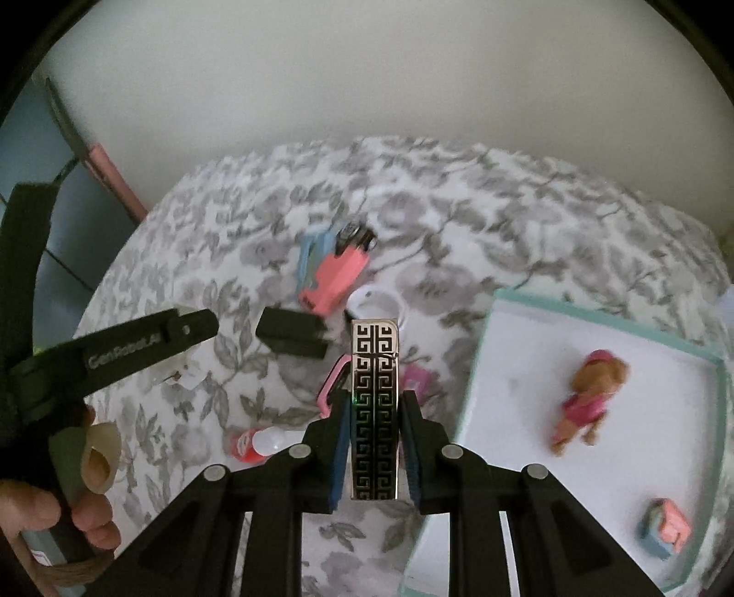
The distance from the camera to the spot at pixel (545,304) comes out to 19cm.
The spot at pixel (346,152) is more remote from the camera than the spot at pixel (591,243) by 18cm.
The distance from the camera to the spot at pixel (311,147) is 45cm.
The distance from the camera to the spot at pixel (381,530) comes out to 17cm.
From the viewpoint of this photo, the spot at pixel (542,236) is 24cm away.
